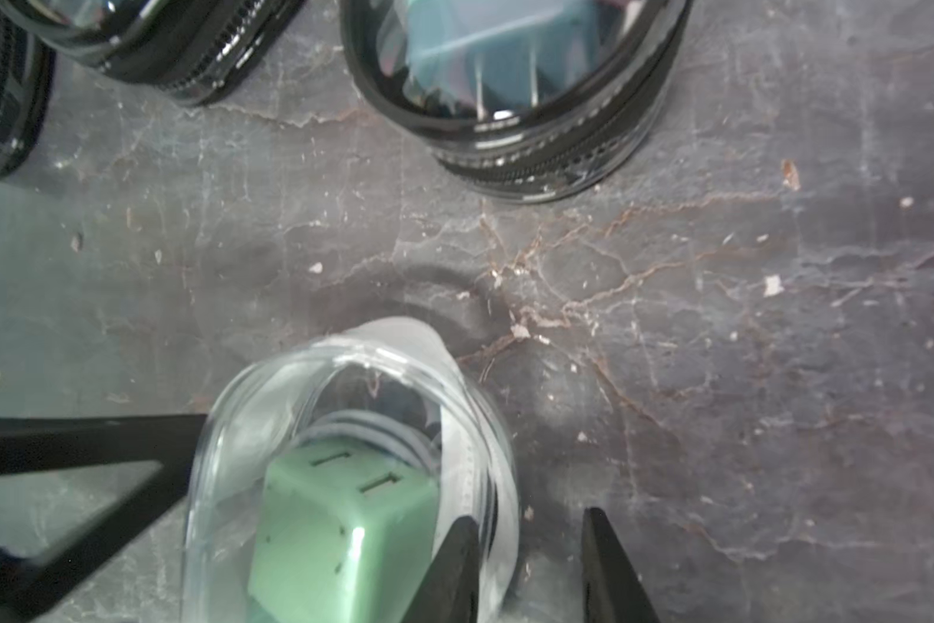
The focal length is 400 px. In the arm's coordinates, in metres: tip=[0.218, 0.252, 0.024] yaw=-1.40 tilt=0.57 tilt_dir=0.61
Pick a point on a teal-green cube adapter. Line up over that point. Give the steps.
Teal-green cube adapter: at (336, 546)
Going straight down, the gripper lands at: (542, 518)
Gap right in the picture ≈ -0.038 m
Gap up in the picture ≈ 0.004 m
Picture right, in the arm's axes = (cos(yaw), sin(yaw)) = (cos(-1.40), sin(-1.40)) = (0.170, -0.985)
Picture up, in the arm's axes = (-sin(yaw), cos(yaw)) = (0.985, 0.170)
Move = gap right · picture right + gap up · picture up = -0.038 · (0.170, -0.985) + 0.004 · (0.985, 0.170) = (-0.003, 0.038) m
Target = tip + move = (0.218, 0.252) + (-0.003, 0.038) = (0.215, 0.290) m
Distance to move = √((-0.003)² + 0.038²) = 0.038 m
Lined up already (within 0.02 m)? 0.038 ≥ 0.02, so no
